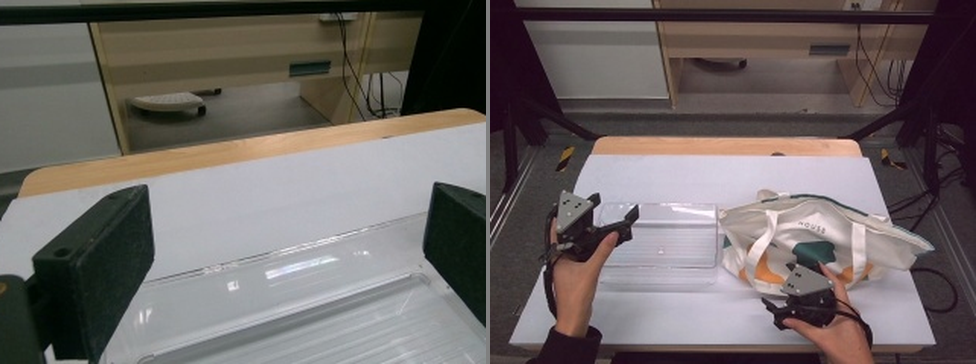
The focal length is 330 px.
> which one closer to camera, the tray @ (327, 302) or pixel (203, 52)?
tray @ (327, 302)
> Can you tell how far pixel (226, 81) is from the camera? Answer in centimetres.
146.5
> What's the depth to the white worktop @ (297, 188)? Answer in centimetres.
40.3
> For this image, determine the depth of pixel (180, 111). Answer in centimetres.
201.8
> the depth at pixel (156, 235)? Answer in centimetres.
33.9
